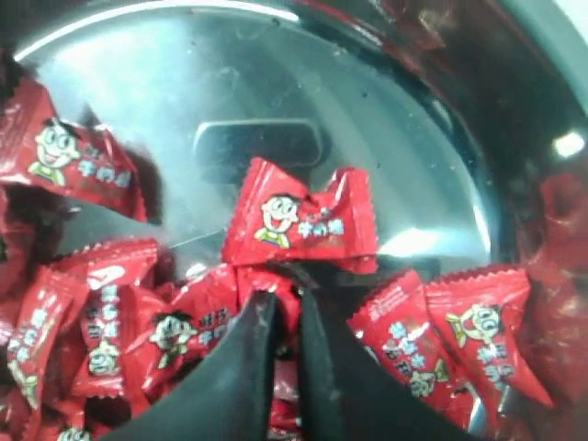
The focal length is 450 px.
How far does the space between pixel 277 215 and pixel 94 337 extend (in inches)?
2.41

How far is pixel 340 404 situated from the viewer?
2.67 inches

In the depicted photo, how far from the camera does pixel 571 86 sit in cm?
10.0

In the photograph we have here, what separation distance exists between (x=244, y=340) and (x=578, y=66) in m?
0.09

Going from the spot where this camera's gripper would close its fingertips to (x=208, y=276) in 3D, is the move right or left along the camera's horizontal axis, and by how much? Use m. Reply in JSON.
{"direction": "left", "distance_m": 0.022}

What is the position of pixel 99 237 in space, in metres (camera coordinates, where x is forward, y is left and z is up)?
(0.134, 0.057, -0.011)

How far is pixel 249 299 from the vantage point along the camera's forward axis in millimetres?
109

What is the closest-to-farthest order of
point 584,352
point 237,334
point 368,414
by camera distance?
1. point 368,414
2. point 237,334
3. point 584,352

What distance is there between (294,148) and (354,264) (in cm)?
3.8

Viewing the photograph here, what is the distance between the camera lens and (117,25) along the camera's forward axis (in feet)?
0.42

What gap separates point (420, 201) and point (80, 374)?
0.11 meters

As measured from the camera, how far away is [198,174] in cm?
13.3

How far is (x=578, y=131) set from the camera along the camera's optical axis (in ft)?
0.34

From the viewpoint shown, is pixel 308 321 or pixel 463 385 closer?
pixel 308 321

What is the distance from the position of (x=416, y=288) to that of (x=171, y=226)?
0.07m

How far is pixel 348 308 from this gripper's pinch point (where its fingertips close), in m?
0.02

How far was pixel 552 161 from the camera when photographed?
0.11 meters

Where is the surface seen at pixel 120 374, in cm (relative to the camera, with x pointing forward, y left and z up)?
(12.5, 4.7, -4.7)

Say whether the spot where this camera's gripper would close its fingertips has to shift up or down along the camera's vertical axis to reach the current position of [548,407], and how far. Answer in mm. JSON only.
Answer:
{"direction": "down", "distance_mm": 24}

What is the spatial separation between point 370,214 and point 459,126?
0.04 m

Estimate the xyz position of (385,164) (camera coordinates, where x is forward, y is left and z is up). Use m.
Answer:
(0.134, -0.028, 0.011)

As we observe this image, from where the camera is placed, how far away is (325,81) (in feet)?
0.43

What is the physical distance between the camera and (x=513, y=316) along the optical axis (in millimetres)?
128

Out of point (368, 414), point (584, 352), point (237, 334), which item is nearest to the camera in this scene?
point (368, 414)

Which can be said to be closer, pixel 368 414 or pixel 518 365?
pixel 368 414

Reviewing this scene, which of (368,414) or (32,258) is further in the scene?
(32,258)

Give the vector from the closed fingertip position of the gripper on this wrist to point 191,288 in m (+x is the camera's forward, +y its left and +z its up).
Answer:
(0.003, 0.027, 0.008)
